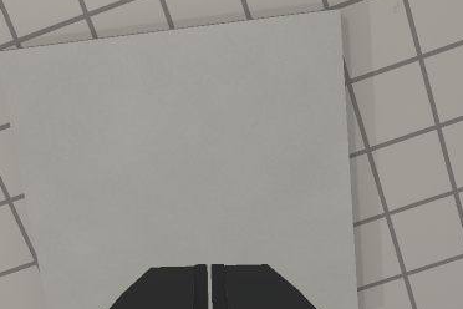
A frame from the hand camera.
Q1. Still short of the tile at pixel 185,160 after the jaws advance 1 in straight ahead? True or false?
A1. true

